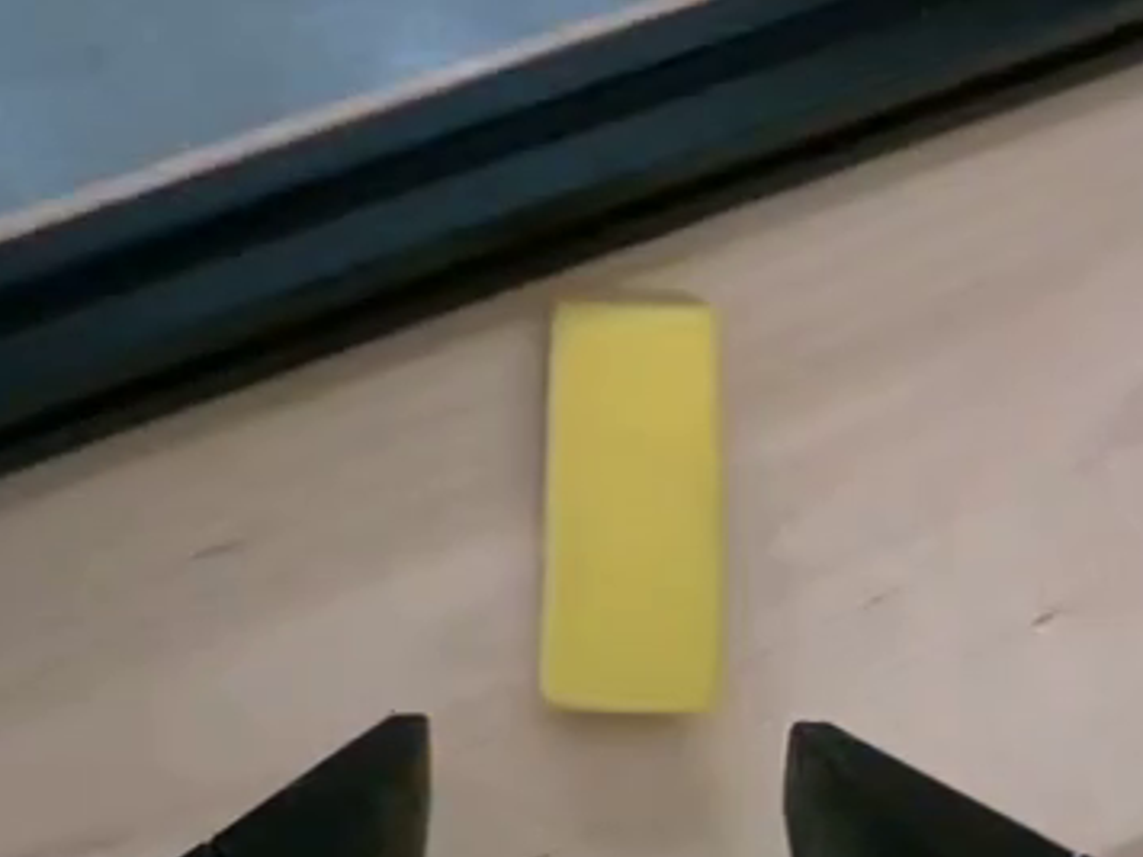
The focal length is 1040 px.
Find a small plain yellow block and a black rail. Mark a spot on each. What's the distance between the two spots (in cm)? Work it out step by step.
Small plain yellow block: at (630, 502), depth ≈ 13.3 cm
Black rail: at (113, 300), depth ≈ 12.8 cm
Offset in the image plane ≈ 6.9 cm
Depth offset = 13.3 - 12.8 = 0.5 cm
Straight-line distance = sqrt(offset in the image plane^2 + depth offset^2) = sqrt(6.9^2 + 0.5^2) = 6.9 cm
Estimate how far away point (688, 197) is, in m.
0.141
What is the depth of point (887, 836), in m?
0.081
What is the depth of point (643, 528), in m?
0.132
